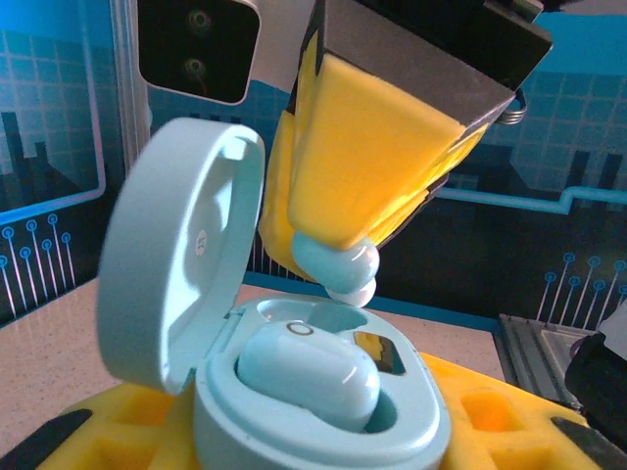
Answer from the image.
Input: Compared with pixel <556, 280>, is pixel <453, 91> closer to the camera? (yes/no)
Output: Yes
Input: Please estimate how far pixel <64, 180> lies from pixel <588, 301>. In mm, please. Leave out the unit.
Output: 896
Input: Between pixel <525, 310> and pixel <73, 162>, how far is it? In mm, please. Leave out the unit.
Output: 820
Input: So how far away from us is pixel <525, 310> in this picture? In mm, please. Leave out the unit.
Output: 656
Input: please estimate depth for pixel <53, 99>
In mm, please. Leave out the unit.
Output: 594
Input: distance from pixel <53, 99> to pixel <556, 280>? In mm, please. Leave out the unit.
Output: 865
